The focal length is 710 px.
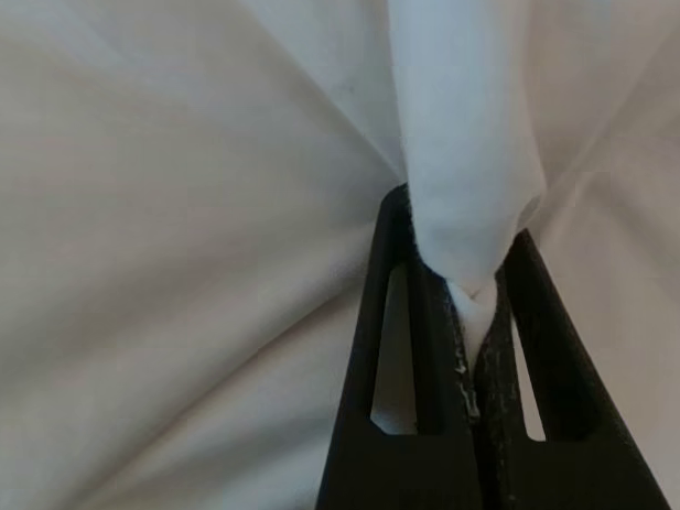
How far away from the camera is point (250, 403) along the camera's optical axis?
14.8cm

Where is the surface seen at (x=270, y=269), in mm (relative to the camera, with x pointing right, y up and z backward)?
(-13, -3, -144)

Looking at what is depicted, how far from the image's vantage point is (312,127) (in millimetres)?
139

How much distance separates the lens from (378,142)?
13.8cm

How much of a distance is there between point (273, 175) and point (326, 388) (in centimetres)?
4.4

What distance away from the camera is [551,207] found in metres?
0.141

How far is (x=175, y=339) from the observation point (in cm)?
14.6

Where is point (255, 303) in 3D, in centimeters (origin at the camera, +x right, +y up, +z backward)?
(-1.7, -1.0, -14.5)

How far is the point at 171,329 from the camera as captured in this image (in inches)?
5.73

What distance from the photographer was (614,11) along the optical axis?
0.128 meters

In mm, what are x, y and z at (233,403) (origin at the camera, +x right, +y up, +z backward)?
(-21, -30, -148)

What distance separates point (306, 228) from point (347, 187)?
11mm

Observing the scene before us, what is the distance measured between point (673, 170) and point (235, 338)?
9.6cm

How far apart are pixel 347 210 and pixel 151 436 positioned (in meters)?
0.061

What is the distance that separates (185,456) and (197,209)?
0.167 feet

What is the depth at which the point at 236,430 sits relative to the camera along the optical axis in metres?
0.148

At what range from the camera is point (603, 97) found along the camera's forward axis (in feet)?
0.443
